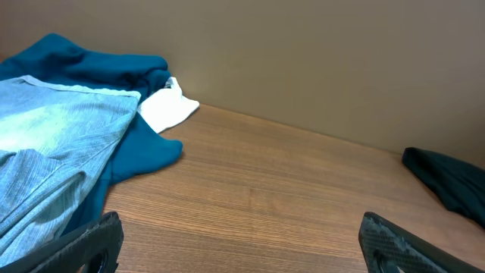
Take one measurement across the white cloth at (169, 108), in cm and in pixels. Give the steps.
Actual span ~ 8.2 cm
Edge pixels: (154, 92), (181, 121)
Span in pixels = sqrt((181 - 154)**2 + (121 - 92)**2) = 40 px
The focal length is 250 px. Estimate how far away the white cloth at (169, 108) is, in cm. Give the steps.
Distance = focal length * actual span / span in pixels = 250 * 8.2 / 40 = 51.2 cm
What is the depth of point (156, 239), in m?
0.271
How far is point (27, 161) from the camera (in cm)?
22.4
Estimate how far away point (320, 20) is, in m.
0.517
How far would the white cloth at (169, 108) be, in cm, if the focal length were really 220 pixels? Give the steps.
Distance = focal length * actual span / span in pixels = 220 * 8.2 / 40 = 45.1 cm
